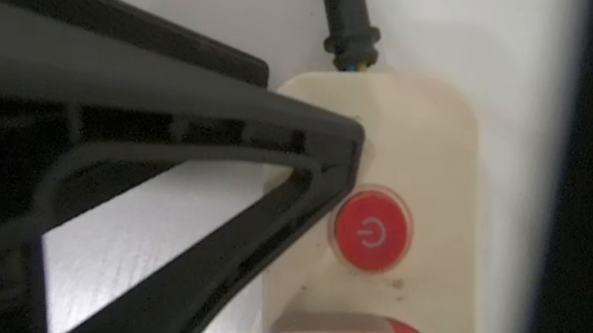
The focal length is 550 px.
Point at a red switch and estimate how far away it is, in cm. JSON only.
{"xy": [373, 216], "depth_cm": 11.0}
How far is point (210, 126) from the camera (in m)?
0.084
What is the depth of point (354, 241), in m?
0.109
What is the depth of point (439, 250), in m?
0.111
